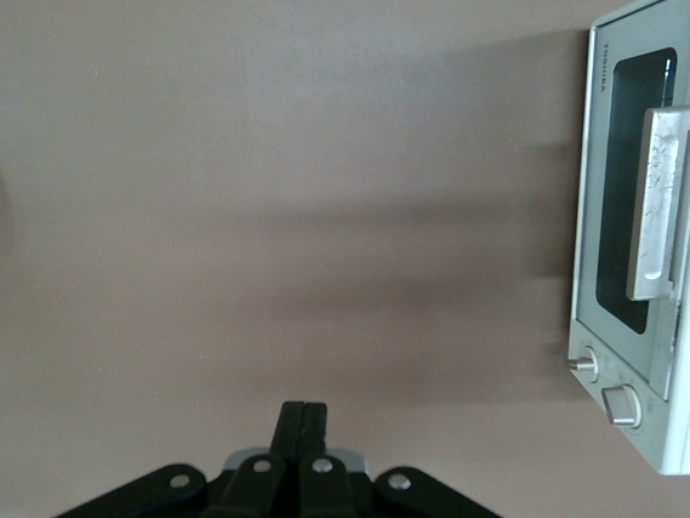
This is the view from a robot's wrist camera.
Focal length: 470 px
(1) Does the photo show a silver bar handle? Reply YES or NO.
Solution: YES.
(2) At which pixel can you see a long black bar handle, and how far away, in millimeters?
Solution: I can't find the long black bar handle in this picture.
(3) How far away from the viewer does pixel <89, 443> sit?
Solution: The estimated depth of pixel <89, 443> from the camera is 612 mm.
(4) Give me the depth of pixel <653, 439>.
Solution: Seen from the camera, pixel <653, 439> lies at a depth of 377 mm.
